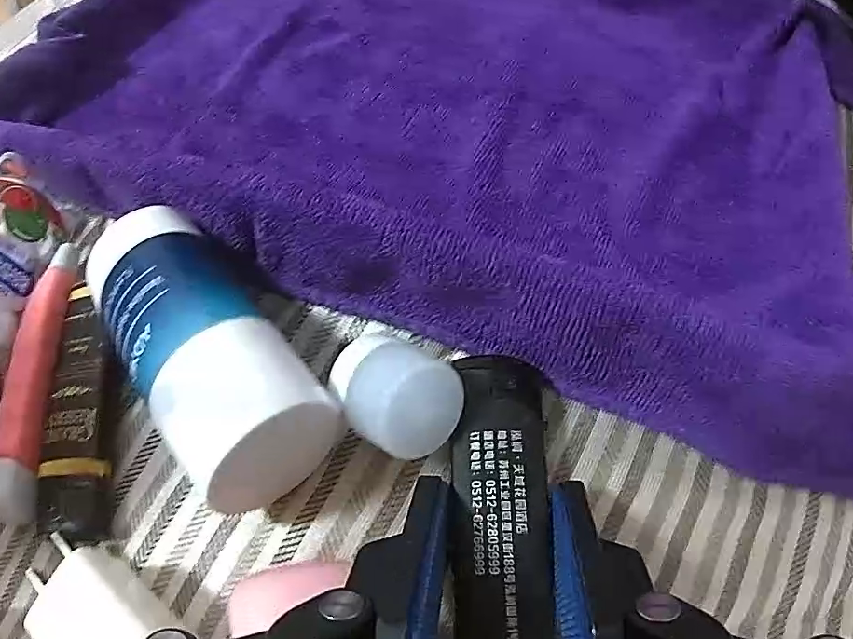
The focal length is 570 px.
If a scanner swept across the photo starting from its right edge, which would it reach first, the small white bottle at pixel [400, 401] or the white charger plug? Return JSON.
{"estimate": "the small white bottle"}
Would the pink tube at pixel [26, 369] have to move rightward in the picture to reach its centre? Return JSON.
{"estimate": "yes"}
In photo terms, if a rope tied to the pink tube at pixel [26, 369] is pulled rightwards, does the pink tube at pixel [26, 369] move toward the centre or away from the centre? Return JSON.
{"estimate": "toward the centre"}
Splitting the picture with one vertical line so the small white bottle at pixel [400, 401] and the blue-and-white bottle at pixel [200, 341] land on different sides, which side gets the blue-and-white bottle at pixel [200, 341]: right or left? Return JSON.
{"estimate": "left"}
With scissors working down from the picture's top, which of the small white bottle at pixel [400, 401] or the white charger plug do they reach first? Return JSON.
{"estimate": "the small white bottle"}
